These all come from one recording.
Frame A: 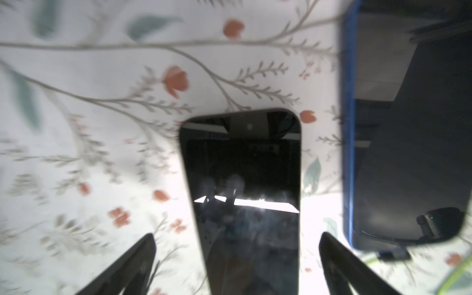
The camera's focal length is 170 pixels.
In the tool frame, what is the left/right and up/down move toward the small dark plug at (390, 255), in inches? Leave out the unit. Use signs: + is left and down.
(-4.4, 1.2)
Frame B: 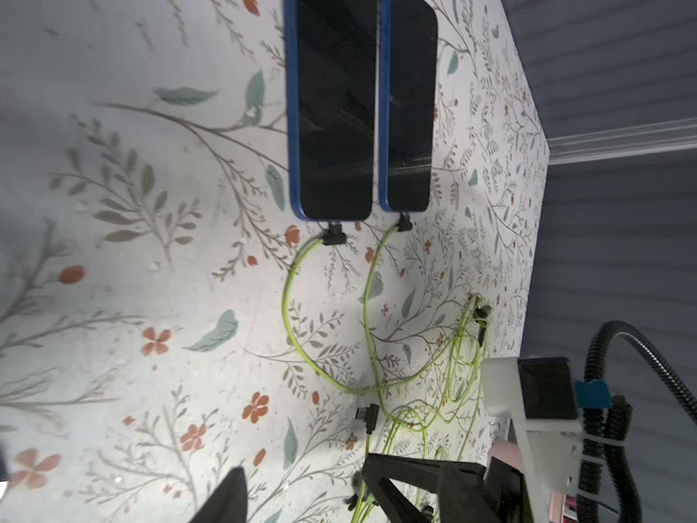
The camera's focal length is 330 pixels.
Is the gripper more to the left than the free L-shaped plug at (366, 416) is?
Yes
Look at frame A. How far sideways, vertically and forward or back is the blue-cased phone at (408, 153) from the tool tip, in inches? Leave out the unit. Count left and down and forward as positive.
(-3.9, -1.7, 0.8)
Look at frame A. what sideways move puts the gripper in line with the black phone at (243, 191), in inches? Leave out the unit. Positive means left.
-0.2
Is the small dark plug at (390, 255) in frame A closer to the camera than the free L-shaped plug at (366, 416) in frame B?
Yes
